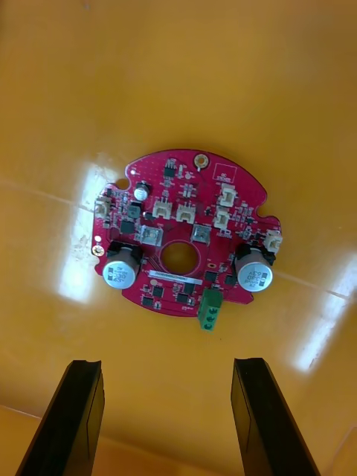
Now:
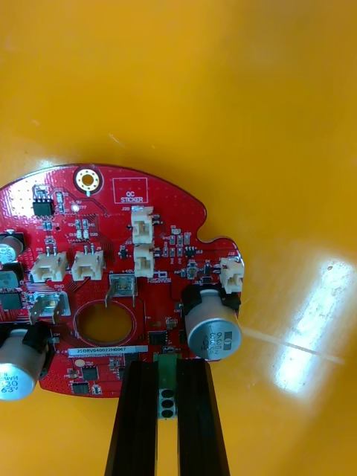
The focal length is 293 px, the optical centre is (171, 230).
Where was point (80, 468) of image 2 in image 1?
[156, 368]
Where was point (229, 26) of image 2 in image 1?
[270, 63]
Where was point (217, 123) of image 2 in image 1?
[260, 125]
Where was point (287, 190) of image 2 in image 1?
[308, 170]
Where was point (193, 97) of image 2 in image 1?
[245, 109]
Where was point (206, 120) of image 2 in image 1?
[253, 124]
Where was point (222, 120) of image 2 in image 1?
[264, 123]
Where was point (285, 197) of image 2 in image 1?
[306, 175]
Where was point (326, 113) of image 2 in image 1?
[335, 117]
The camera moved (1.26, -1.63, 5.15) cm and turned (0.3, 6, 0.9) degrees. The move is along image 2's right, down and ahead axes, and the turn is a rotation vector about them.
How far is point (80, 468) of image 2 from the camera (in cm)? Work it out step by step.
Same point in image 1: (156, 368)
Lens distortion: small
Without the rotation = (156, 368) rotated by (-0.3, -6, -0.9) degrees = (127, 372)
Shift in y = 372 - 468 = -96 px
Pixels from centre = 372 - 230 = 142 px
Depth = (focal length * move down - pixels from centre * move ahead) / shift = (293 * (-1.63) - 142 * 5.15) / (-96) = (-477.59 - 731.3) / (-96) = -1208.89 / (-96) = 12.6 cm
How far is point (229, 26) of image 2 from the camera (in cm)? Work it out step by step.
Same point in image 1: (270, 63)
Lens distortion: too large to triangulate
Depth by eye ≈ 8.4 cm
